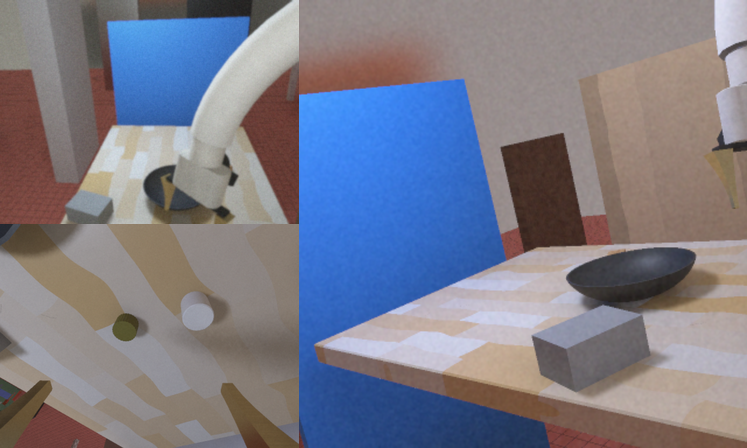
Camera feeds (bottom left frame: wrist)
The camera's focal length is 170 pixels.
To line up with the cylinder, the gripper must shift right.
Right now, the cap is 88 millimeters from the gripper tips.
The approach-axis offset between the TCP and the cylinder is 63 millimeters.
